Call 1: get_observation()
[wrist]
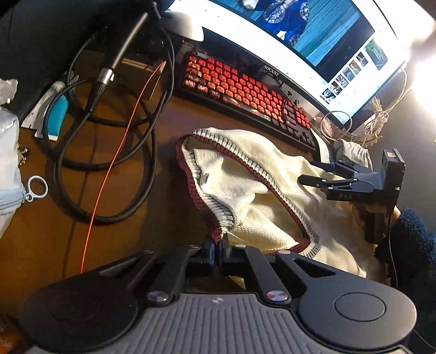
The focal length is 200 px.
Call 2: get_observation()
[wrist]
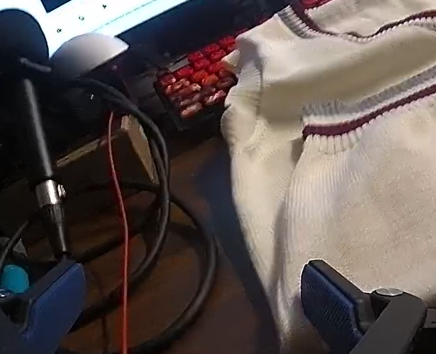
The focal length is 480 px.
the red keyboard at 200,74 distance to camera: 45.6 cm
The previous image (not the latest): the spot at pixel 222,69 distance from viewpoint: 36.4 cm
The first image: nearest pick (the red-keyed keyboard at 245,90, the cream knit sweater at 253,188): the cream knit sweater
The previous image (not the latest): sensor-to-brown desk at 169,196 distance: 20.1 cm
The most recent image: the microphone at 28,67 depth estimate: 36.4 cm
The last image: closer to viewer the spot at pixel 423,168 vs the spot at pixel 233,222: the spot at pixel 423,168
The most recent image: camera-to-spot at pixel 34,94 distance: 36.3 cm
